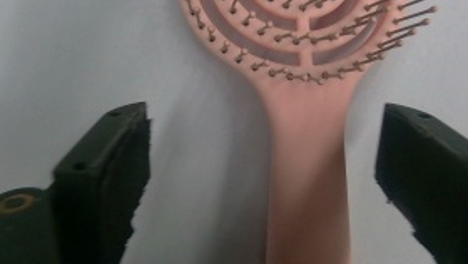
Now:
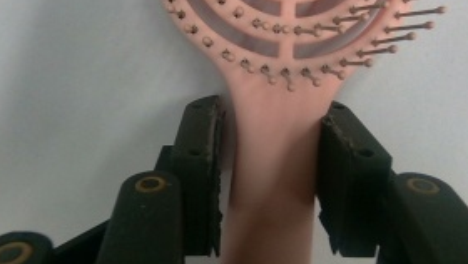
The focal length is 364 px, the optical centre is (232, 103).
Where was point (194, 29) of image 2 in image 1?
[212, 39]
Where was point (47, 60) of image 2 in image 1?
[75, 76]
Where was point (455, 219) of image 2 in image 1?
on the gripper
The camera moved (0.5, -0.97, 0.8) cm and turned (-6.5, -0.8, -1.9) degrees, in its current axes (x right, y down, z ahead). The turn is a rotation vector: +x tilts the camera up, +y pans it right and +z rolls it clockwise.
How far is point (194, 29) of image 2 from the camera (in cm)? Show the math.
Match in image 1: (212, 39)
Lens distortion: small
With the camera's turn undone = (212, 39) rotated by (6.5, 0.8, 1.9) degrees = (220, -5)
Shift in y = -5 - 29 = -34 px
Pixels from centre = -5 - 103 = -108 px
Depth = (focal length * move down - pixels from centre * move ahead) / shift = (364 * (-0.97) - (-108) * 0.8) / (-34) = (-353.08 - (-86.4)) / (-34) = -266.68 / (-34) = 7.8 cm
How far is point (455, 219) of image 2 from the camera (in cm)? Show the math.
Match in image 1: it moves with the camera, so can't triangulate
Estimated depth ~ 6.0 cm
